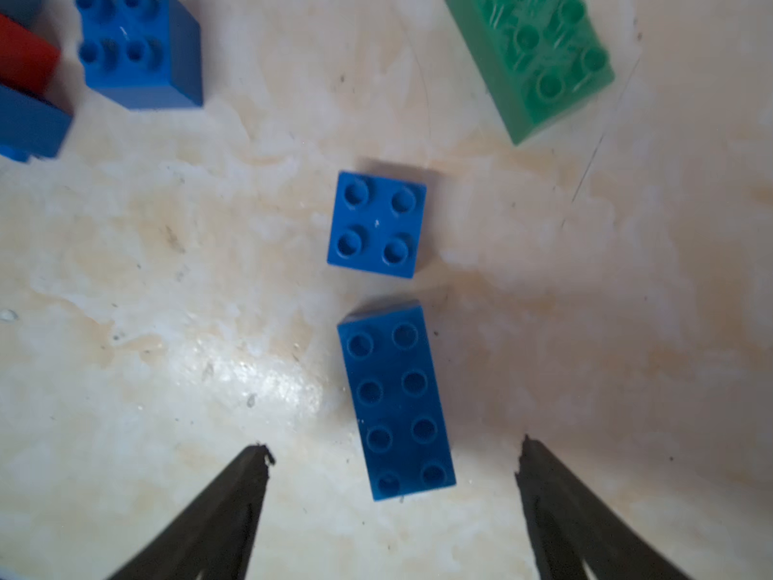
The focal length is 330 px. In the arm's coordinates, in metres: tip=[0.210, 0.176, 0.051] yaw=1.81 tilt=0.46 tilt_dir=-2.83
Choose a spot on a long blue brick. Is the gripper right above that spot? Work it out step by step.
Long blue brick: pixel (396, 401)
Where the gripper would land: (392, 432)
Error right in the picture ≈ 0.002 m
Error up in the picture ≈ 0.011 m
Picture right, in the arm's axes = (cos(yaw), sin(yaw)) = (cos(1.81), sin(1.81)) = (-0.237, 0.972)
Picture up, in the arm's axes = (-sin(yaw), cos(yaw)) = (-0.972, -0.237)
Move = error right · picture right + error up · picture up = 0.002 · (-0.237, 0.972) + 0.011 · (-0.972, -0.237) = (-0.011, -0.001) m
New position = tip + move = (0.210, 0.176) + (-0.011, -0.001) = (0.199, 0.175) m
Distance to move = √((-0.011)² + (-0.001)²) = 0.011 m
Lined up (within 0.02 m)? 0.011 < 0.02, so yes
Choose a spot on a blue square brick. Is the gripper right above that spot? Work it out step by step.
Blue square brick: pixel (376, 224)
Where the gripper would land: (392, 432)
Error right in the picture ≈ -0.006 m
Error up in the picture ≈ 0.072 m
Picture right, in the arm's axes = (cos(yaw), sin(yaw)) = (cos(1.81), sin(1.81)) = (-0.237, 0.972)
Picture up, in the arm's axes = (-sin(yaw), cos(yaw)) = (-0.972, -0.237)
Move = error right · picture right + error up · picture up = -0.006 · (-0.237, 0.972) + 0.072 · (-0.972, -0.237) = (-0.069, -0.023) m
New position = tip + move = (0.210, 0.176) + (-0.069, -0.023) = (0.141, 0.153) m
Distance to move = √((-0.069)² + (-0.023)²) = 0.073 m
Lined up (within 0.02 m)? 0.073 ≥ 0.02, so no
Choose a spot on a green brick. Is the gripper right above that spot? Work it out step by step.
Green brick: pixel (540, 60)
Where the gripper would land: (392, 432)
Error right in the picture ≈ 0.051 m
Error up in the picture ≈ 0.124 m
Picture right, in the arm's axes = (cos(yaw), sin(yaw)) = (cos(1.81), sin(1.81)) = (-0.237, 0.972)
Picture up, in the arm's axes = (-sin(yaw), cos(yaw)) = (-0.972, -0.237)
Move = error right · picture right + error up · picture up = 0.051 · (-0.237, 0.972) + 0.124 · (-0.972, -0.237) = (-0.133, 0.020) m
New position = tip + move = (0.210, 0.176) + (-0.133, 0.020) = (0.077, 0.196) m
Distance to move = √((-0.133)² + 0.020²) = 0.134 m
Lined up (within 0.02 m)? 0.134 ≥ 0.02, so no
